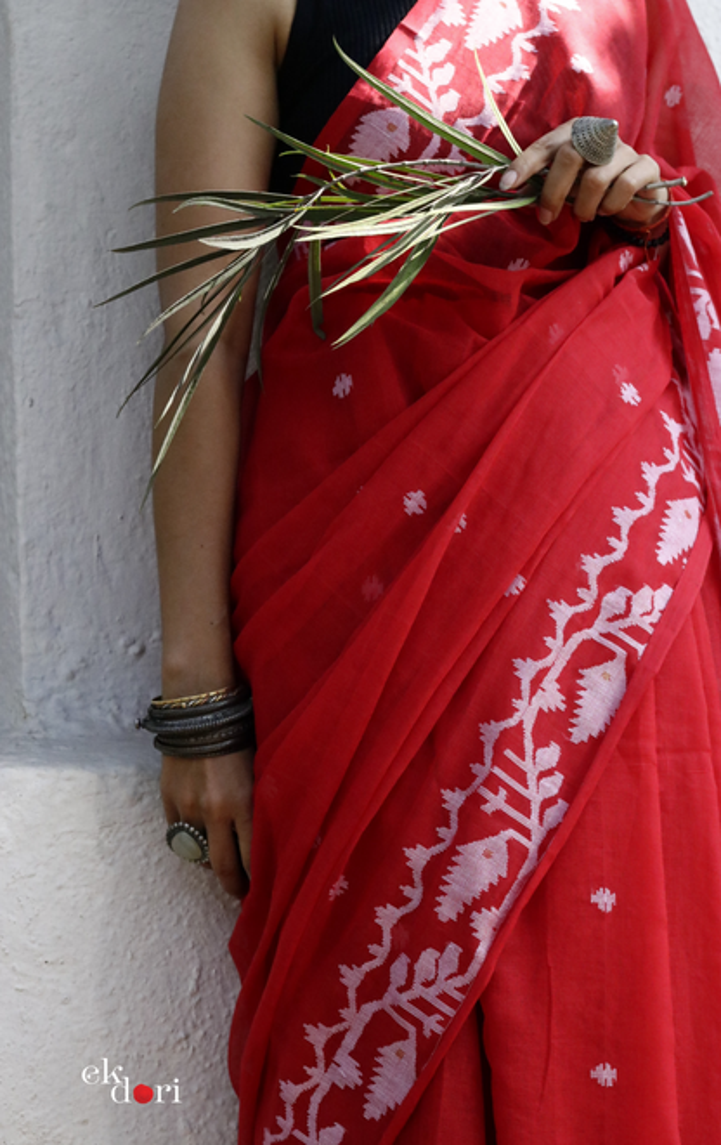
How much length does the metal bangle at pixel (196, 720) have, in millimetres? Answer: 66
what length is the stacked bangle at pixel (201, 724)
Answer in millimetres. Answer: 69
